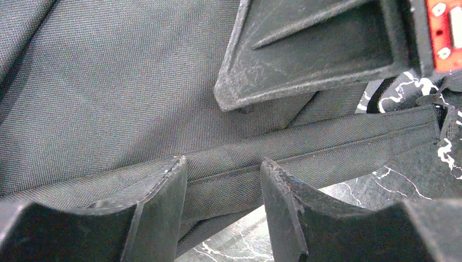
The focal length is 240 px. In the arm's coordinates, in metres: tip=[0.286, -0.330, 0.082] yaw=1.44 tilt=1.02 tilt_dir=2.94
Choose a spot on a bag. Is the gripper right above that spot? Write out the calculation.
Bag: pixel (327, 148)
Spot straight below the gripper: (221, 161)
Error right in the image: about 0.073 m
Error up in the image: about 0.010 m
Image right, in the arm's axes = (cos(yaw), sin(yaw)) = (cos(1.44), sin(1.44)) = (0.130, 0.991)
Image up, in the arm's axes = (-sin(yaw), cos(yaw)) = (-0.991, 0.130)
Move = error right * image right + error up * image up = 0.073 * (0.130, 0.991) + 0.010 * (-0.991, 0.130) = (0.000, 0.074) m
New position = tip + move = (0.286, -0.330) + (0.000, 0.074) = (0.286, -0.256) m
Distance to move = sqrt(0.000^2 + 0.074^2) = 0.074 m
Lined up (within 0.02 m)? 0.074 >= 0.02, so no
